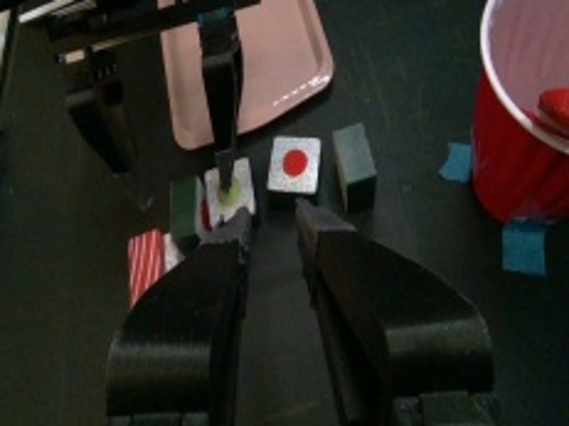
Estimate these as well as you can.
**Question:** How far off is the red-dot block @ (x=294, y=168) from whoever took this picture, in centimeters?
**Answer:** I'd estimate 29.9 centimeters.

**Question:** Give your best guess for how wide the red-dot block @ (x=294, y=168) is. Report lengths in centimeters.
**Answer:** Looks like 3.8 centimeters.

